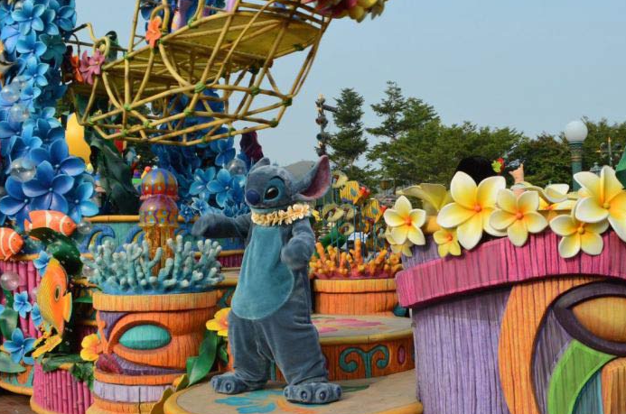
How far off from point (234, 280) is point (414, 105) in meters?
36.9

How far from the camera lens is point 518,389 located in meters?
3.39

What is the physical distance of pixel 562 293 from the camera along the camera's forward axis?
3317mm

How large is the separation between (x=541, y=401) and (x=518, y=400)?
0.10 metres

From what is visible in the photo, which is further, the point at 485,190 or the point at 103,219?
the point at 103,219

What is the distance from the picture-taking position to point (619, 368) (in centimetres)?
328

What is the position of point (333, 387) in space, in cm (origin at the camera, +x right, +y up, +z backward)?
(12, -101, -422)

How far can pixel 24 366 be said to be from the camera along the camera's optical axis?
7494mm

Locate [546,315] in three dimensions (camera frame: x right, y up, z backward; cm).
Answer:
(106, -49, -335)

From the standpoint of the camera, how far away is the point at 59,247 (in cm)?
670

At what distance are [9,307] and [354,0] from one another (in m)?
4.82

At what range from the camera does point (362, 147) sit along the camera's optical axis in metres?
42.7

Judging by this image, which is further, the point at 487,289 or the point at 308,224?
the point at 308,224

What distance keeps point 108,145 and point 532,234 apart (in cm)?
561

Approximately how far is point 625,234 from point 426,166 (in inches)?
1322

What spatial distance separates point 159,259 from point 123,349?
0.70m

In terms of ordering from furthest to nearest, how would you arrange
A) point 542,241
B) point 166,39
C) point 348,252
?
point 348,252
point 166,39
point 542,241

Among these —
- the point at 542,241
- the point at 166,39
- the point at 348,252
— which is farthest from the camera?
the point at 348,252

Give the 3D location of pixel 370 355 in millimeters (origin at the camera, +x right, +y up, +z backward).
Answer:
(388, -996, -5009)

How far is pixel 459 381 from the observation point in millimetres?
3657

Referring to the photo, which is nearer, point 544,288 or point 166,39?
point 544,288

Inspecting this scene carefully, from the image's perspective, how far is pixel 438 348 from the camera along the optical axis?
378 centimetres

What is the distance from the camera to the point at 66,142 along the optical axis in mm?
7095
